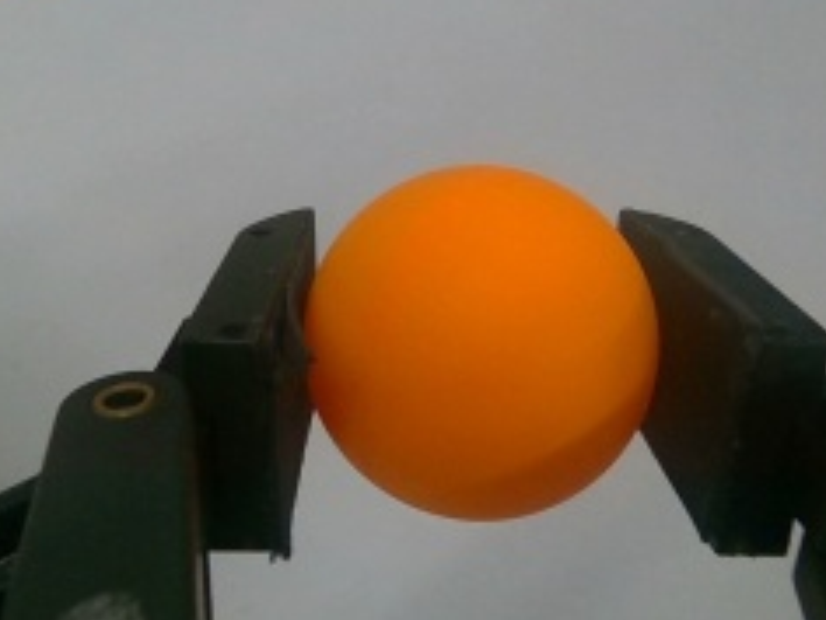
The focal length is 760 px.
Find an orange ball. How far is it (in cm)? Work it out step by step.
Pixel: (477, 306)
Edges: (309, 341), (656, 341)
Size in pixels = 656 - 309 = 347 px
Actual size ≈ 4.0 cm
Depth = focal length * actual size / size in pixels = 760 * 4.0 / 347 = 8.8 cm
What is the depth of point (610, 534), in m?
0.22
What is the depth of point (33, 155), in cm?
27.4
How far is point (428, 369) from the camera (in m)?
0.08
